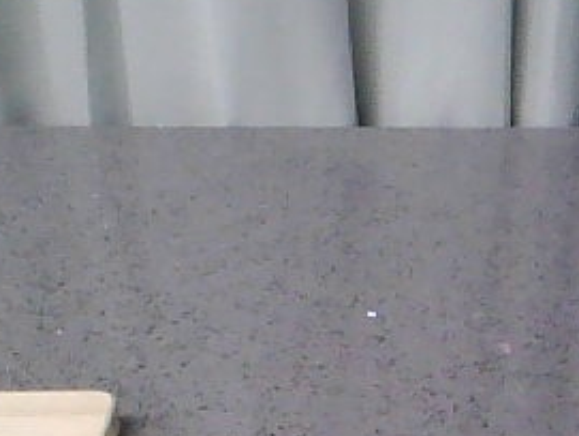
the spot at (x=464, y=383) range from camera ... 48.2 centimetres
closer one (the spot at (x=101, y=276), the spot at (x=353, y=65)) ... The spot at (x=101, y=276)
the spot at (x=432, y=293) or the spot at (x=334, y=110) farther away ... The spot at (x=334, y=110)
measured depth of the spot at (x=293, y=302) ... 55.2 centimetres
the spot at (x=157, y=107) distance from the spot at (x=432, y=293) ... 30.8 centimetres
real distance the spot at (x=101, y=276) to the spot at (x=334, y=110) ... 24.3 centimetres
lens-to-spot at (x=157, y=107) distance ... 78.2 centimetres
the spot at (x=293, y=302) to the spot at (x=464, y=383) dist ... 11.1 centimetres
